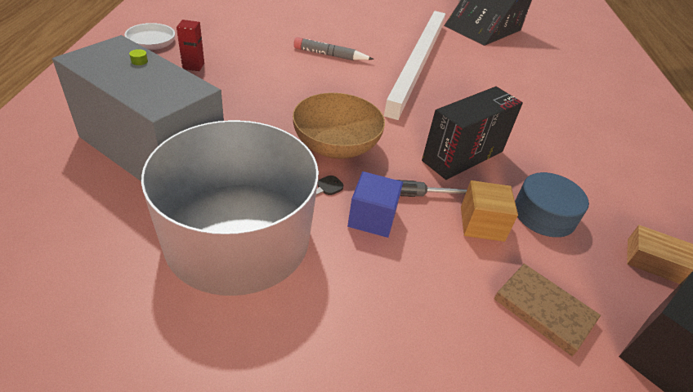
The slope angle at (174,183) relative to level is 87°.
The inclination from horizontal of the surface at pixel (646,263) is 90°.
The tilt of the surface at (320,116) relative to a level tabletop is 47°.
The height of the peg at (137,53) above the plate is 7 mm.
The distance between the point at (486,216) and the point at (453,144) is 77 mm.
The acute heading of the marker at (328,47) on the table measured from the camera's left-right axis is 14°.
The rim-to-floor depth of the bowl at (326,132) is 29 mm.
